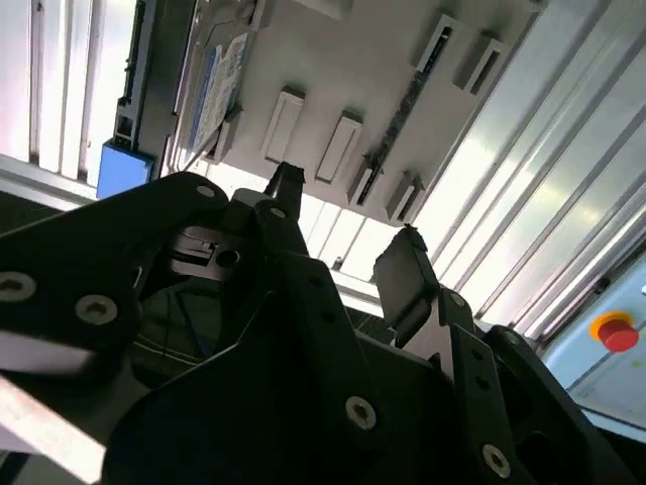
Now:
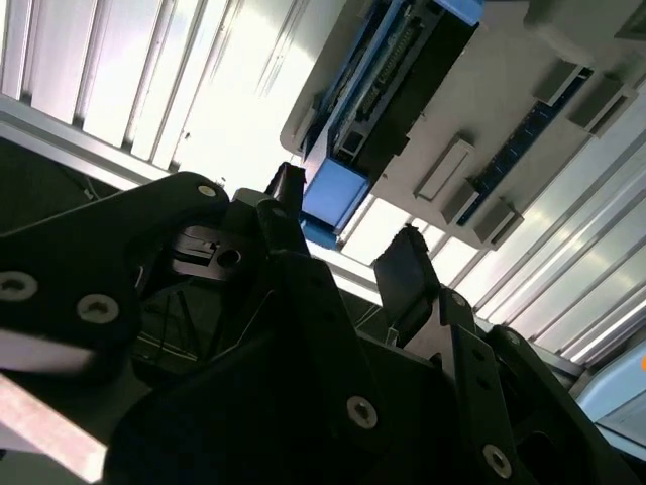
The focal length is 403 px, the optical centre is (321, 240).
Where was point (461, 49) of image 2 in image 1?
[190, 18]
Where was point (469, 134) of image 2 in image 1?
[355, 111]
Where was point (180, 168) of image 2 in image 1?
[88, 176]
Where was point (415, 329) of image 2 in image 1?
on the gripper
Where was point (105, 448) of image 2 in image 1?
on the gripper
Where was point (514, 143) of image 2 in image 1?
[400, 115]
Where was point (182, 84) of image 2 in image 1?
[70, 94]
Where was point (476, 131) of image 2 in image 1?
[361, 108]
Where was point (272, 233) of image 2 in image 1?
on the gripper
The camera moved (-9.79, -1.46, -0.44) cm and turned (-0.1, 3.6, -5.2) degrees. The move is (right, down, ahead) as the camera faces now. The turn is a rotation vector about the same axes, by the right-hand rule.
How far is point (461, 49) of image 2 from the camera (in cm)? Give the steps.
Match in image 1: (190, 18)
Lens distortion: small
Without the rotation = (190, 18) rotated by (0.1, -3.6, 5.2) degrees = (183, 0)
Parallax in x = 183 - 461 = -278 px
Pixels from centre = 183 - 321 = -138 px
Depth = (focal length * move right - pixels from centre * move ahead) / parallax = (403 * (-9.79) - (-138) * (-0.44)) / (-278) = (-3945.37 - 60.72) / (-278) = -4006.09 / (-278) = 14.4 cm
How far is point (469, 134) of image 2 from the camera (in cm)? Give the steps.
Match in image 1: (355, 111)
Lens distortion: small
Without the rotation = (355, 111) rotated by (0.1, -3.6, 5.2) degrees = (341, 113)
Parallax in x = 341 - 469 = -128 px
Pixels from centre = 341 - 321 = 20 px
Depth = (focal length * move right - pixels from centre * move ahead) / parallax = (403 * (-9.79) - 20 * (-0.44)) / (-128) = (-3945.37 - (-8.8)) / (-128) = -3936.57 / (-128) = 30.8 cm
